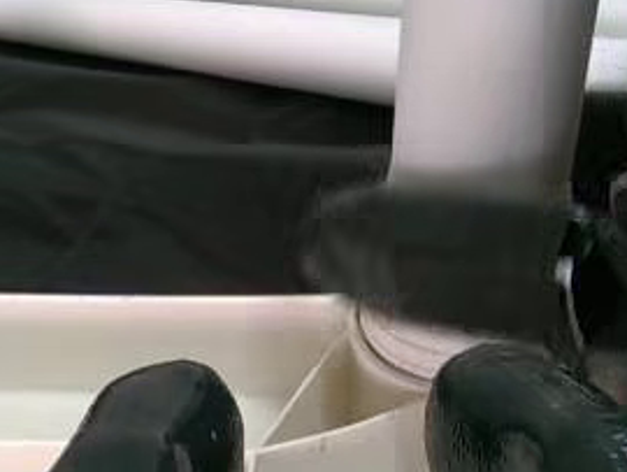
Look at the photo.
How far into the scene is point (507, 126), counting from the camera?
[A] 34.9 cm
[B] 7.7 cm
[C] 16.4 cm
[D] 3.6 cm
C
How far into the scene is point (481, 94), counting from the camera?
[A] 8.0 cm
[B] 16.4 cm
B
How far into the scene is point (40, 145), counting from the camera?
[A] 25.2 cm
[B] 56.9 cm
[C] 37.9 cm
C
How far into the scene is point (293, 108), counting from the camera?
[A] 27.3 cm
[B] 39.6 cm
B
How far into the scene is point (528, 261), counting from the camera?
[A] 28.8 cm
[B] 15.3 cm
B
How far into the scene is point (17, 142), counting from the camera?
[A] 38.2 cm
[B] 142.8 cm
[C] 73.8 cm
A
